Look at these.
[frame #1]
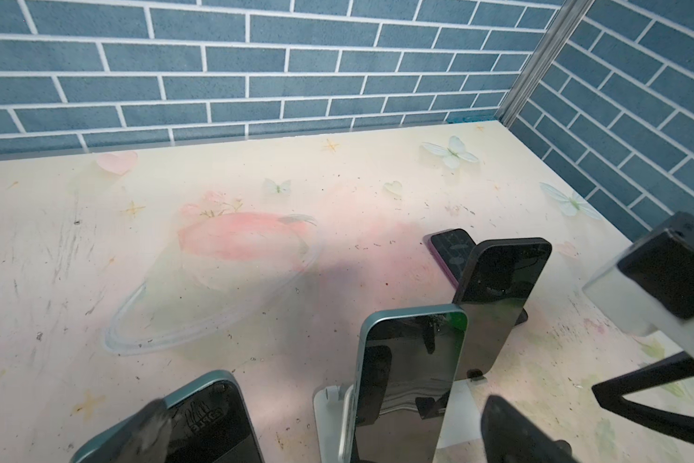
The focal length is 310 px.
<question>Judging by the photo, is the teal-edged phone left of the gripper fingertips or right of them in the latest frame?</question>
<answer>Left</answer>
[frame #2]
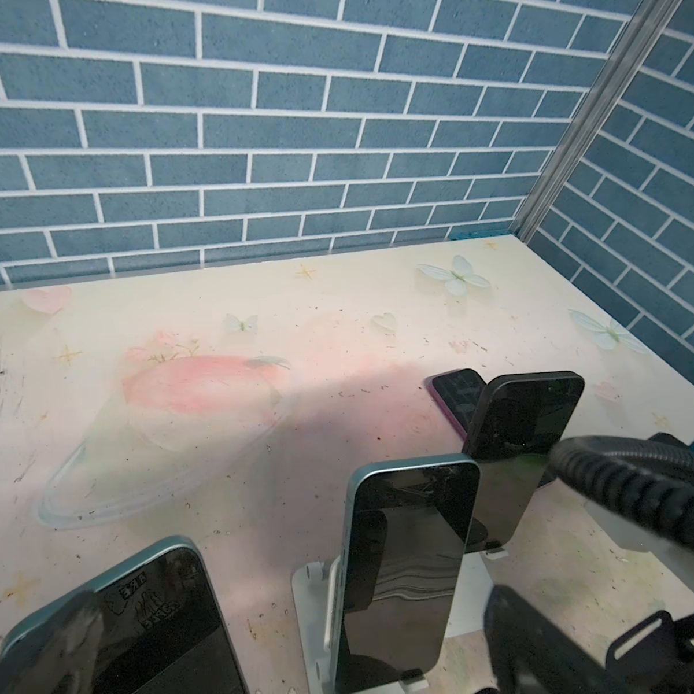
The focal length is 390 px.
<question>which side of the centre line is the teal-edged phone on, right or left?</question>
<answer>Left</answer>
